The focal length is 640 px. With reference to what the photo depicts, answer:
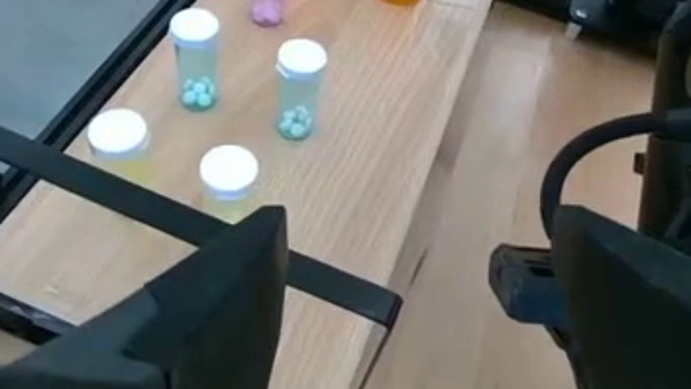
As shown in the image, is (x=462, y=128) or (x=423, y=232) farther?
(x=462, y=128)

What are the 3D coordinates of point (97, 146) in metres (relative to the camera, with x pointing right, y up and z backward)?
(-0.113, 0.022, -0.293)

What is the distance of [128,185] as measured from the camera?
20.1 centimetres

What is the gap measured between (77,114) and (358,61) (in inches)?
7.59

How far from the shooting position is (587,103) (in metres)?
0.506

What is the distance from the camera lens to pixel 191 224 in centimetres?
19.7

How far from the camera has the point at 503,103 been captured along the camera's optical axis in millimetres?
494

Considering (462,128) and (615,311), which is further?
(462,128)

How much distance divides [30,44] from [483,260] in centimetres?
143.7

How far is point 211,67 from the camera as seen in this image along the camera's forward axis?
370 mm

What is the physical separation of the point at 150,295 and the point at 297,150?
31.2cm

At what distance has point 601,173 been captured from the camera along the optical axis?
46.5 centimetres

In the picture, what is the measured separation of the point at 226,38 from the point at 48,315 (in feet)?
0.689

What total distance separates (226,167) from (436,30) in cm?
23.7

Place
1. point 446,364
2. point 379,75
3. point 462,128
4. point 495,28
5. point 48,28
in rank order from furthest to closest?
point 48,28, point 495,28, point 462,128, point 379,75, point 446,364

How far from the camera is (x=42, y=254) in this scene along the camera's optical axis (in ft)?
1.074

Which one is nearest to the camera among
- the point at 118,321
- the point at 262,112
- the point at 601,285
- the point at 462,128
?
the point at 118,321

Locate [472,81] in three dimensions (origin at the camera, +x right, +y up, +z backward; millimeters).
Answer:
(102, 91, -502)

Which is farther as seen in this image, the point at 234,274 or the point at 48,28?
the point at 48,28

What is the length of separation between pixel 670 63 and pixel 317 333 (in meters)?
0.206

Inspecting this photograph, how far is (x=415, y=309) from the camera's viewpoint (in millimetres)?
388

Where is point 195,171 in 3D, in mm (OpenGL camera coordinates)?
(-85, 14, -366)

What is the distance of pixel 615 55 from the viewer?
0.544 meters
